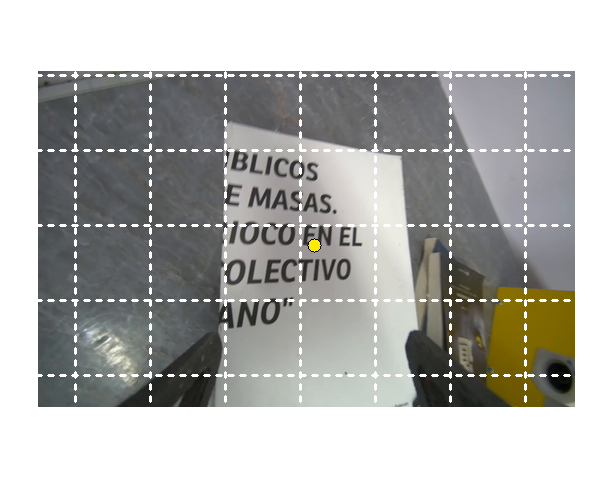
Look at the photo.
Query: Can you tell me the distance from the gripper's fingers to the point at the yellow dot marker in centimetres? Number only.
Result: 11.3
